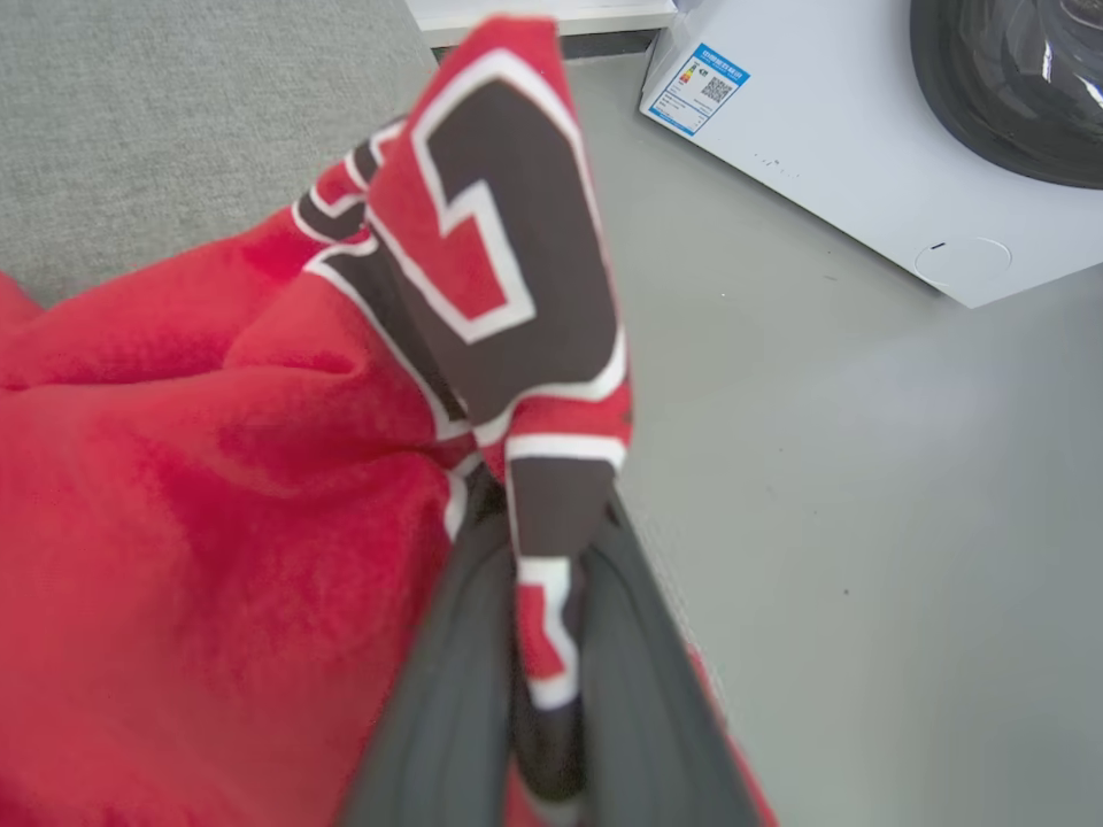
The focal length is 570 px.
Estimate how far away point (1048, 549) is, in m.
0.757
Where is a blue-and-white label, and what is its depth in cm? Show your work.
Pixel: (707, 82)
Edges: (673, 125), (725, 58)
Apparent span = sqrt((725 - 673)^2 + (125 - 58)^2) = 85 px
Actual span: about 9.5 cm
Distance from the camera = focal length * actual span / apparent span = 570 * 9.5 / 85 = 63.7 cm
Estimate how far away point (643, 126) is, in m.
0.748
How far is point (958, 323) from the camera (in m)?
0.869
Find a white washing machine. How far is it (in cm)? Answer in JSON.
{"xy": [1013, 136], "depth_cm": 53.1}
